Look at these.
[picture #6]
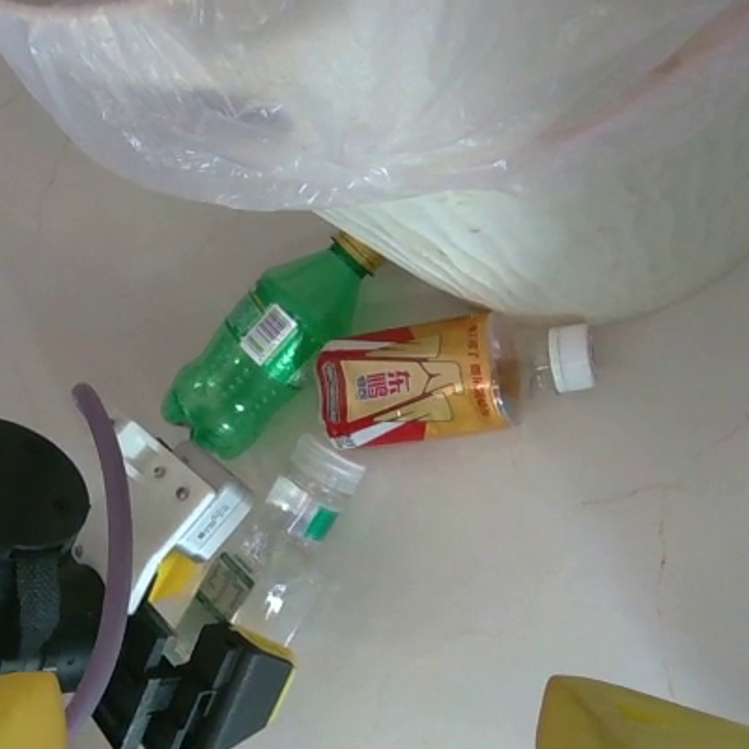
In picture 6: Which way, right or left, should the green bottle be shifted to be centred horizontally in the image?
Right
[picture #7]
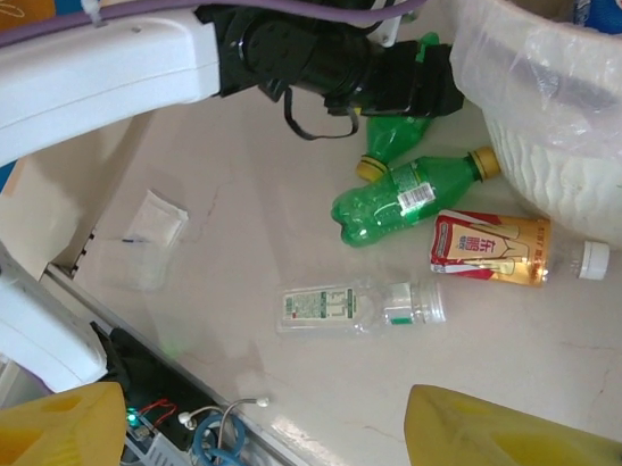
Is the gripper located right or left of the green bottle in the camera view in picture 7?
Left
